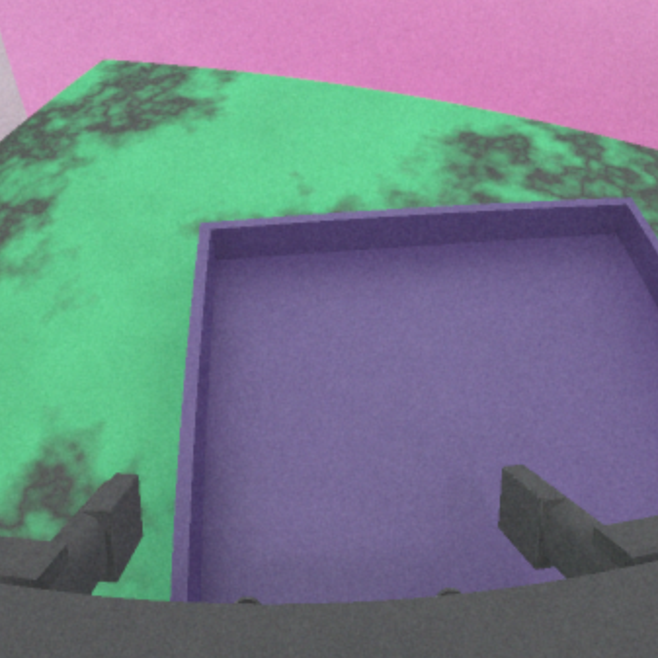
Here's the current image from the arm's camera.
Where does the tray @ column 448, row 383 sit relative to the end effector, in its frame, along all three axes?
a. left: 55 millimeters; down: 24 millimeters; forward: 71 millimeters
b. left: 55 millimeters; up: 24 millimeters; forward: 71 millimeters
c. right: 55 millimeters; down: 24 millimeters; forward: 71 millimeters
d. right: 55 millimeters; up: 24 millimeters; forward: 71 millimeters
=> d. right: 55 millimeters; up: 24 millimeters; forward: 71 millimeters
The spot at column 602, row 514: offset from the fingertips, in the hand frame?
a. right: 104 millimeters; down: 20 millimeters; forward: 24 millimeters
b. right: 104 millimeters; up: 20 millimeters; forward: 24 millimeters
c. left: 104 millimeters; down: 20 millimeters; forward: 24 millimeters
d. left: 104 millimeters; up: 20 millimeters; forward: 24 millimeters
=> a. right: 104 millimeters; down: 20 millimeters; forward: 24 millimeters
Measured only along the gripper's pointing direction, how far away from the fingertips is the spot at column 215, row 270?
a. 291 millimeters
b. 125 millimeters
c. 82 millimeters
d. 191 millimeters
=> b. 125 millimeters
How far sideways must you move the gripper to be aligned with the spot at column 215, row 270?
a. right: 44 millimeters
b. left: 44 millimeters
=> b. left: 44 millimeters
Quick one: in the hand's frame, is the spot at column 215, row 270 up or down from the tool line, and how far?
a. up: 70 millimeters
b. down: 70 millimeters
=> a. up: 70 millimeters
